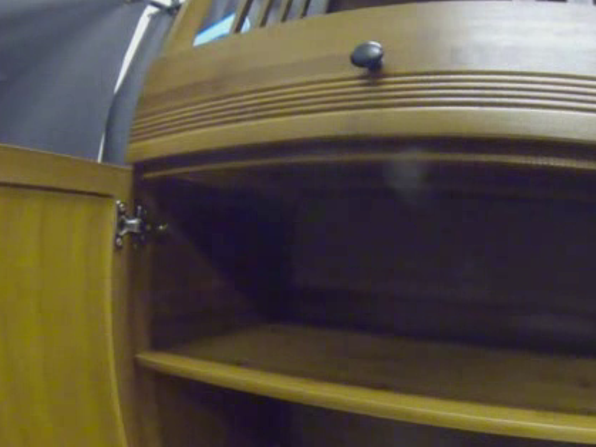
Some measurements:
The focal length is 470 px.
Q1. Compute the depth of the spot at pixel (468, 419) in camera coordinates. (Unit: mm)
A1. Its depth is about 289 millimeters.

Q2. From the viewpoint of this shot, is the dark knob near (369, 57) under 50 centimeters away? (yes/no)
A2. yes

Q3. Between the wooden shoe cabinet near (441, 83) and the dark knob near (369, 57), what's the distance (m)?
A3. Around 0.063 meters, point to point.

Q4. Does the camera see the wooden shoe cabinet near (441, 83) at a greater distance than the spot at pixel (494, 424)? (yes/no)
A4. yes

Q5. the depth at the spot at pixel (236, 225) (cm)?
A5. Looks like 63.5 centimeters.

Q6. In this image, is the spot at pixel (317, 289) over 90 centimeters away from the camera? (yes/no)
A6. no

